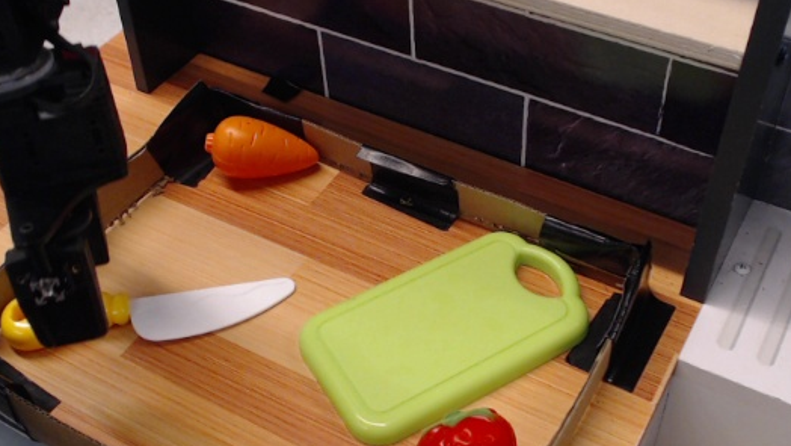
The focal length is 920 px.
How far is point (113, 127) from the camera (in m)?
0.352
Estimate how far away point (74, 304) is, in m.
0.367
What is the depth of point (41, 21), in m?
0.332
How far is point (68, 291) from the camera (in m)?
0.353
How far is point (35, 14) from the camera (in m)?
0.328
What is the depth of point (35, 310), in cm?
35.4
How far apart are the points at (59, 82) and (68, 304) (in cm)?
8.9
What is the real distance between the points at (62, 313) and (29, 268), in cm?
3.2
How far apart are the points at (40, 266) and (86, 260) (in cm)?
1.8
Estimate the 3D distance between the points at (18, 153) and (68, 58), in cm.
4.0
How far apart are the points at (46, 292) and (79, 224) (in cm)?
8.0
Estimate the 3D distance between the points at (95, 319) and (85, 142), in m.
0.071
